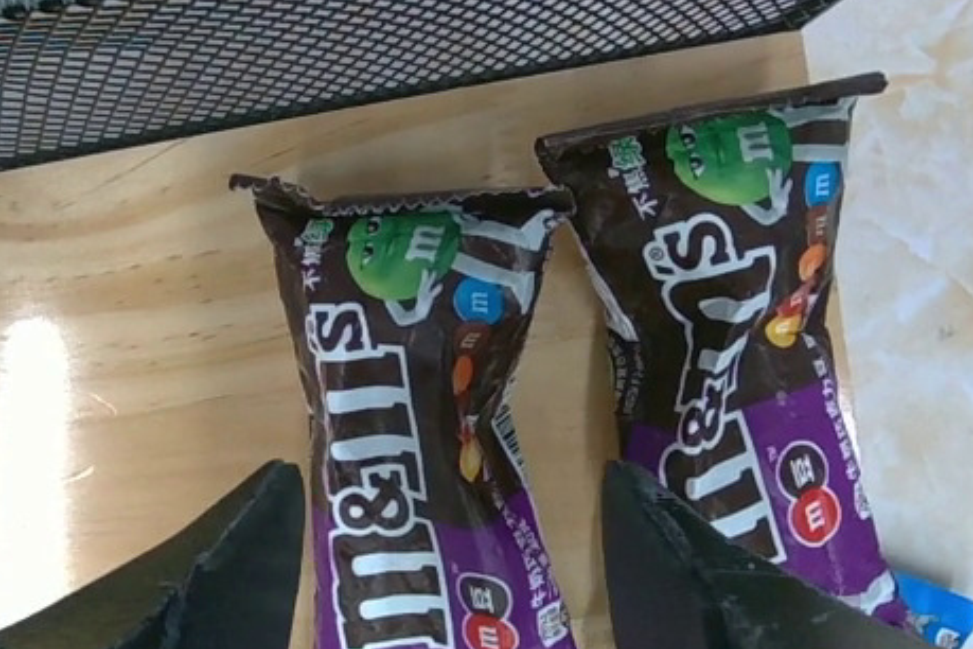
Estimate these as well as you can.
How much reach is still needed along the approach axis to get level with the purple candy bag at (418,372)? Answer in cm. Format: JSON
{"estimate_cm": 2.0}

